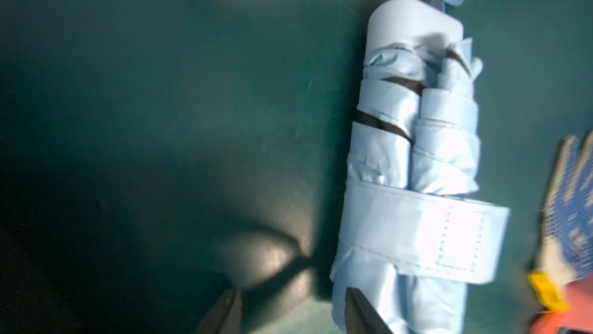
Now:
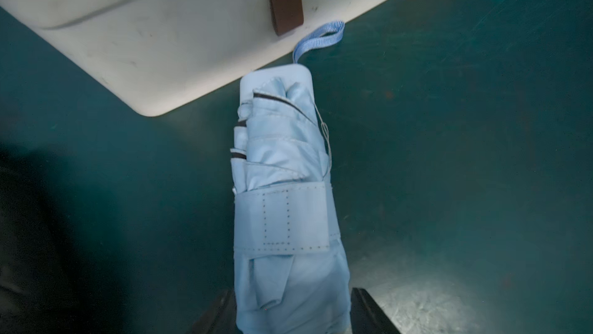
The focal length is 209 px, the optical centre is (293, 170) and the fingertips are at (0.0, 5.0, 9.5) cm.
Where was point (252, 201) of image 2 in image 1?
[428, 209]
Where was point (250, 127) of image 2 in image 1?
[436, 102]
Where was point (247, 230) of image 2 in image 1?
[409, 239]
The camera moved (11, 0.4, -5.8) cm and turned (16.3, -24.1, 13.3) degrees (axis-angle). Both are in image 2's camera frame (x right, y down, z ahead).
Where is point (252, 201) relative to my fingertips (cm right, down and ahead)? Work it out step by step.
In image 1: (428, 209)
Lens distortion: small
Without the rotation = (428, 209) rotated by (-16.3, 24.1, -13.3) degrees = (667, 248)
Shift in x = 667 − 252 = 415 px
Pixels from centre = 667 − 293 = 374 px
Depth = (focal length × move right − pixels from centre × move ahead) / shift = (209 × 11 − 374 × (-5.8)) / 415 = (2299 − (-2169.2)) / 415 = 4468.2 / 415 = 10.8 cm
Right of the camera = (x − centre x) × depth / focal length = (252 − 293) × 10.8 / 209 = -2.1 cm
Down from the camera = (y − centre y) × depth / focal length = (201 − 170) × 10.8 / 209 = 1.6 cm
Offset = (right, down, depth) − fingertips = (-2.1, 1.6, 10.8) − (0.0, 5.0, 9.5) = (-2.1, -3.4, 1.3) cm
Would the fingertips close on that exact spot? no
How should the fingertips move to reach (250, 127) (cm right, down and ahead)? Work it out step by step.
In image 1: (436, 102)
Lens distortion: small
Without the rotation = (436, 102) rotated by (-16.3, 24.1, -13.3) degrees = (577, 92)
Shift in x = 577 − 250 = 327 px
Pixels from centre = 577 − 293 = 284 px
Depth = (focal length × move right − pixels from centre × move ahead) / shift = (209 × 11 − 284 × (-5.8)) / 327 = (2299 − (-1647.2)) / 327 = 3946.2 / 327 = 12.1 cm
Right of the camera ≈ -2.5 cm
Down from the camera ≈ -2.3 cm
Offset = (right, down, depth) − fingertips = (-2.5, -2.3, 12.1) − (0.0, 5.0, 9.5) = (-2.5, -7.3, 2.6) cm
Would the fingertips close on that exact spot? no
